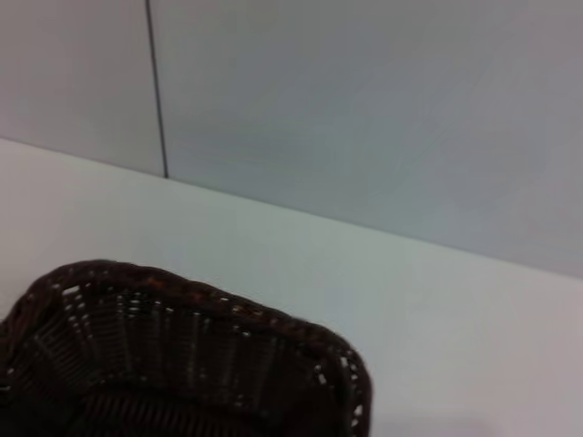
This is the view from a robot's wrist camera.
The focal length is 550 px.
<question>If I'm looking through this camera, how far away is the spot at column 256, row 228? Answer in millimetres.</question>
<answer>Roughly 503 millimetres.</answer>
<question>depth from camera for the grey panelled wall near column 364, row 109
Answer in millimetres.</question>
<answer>About 419 millimetres.</answer>
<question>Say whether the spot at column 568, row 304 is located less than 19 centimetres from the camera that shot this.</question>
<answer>no</answer>
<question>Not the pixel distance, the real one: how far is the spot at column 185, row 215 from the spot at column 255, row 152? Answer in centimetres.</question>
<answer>They're about 9.0 centimetres apart.</answer>
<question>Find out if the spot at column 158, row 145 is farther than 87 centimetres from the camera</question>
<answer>no</answer>
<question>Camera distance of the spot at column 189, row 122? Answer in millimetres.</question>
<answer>469 millimetres or so.</answer>
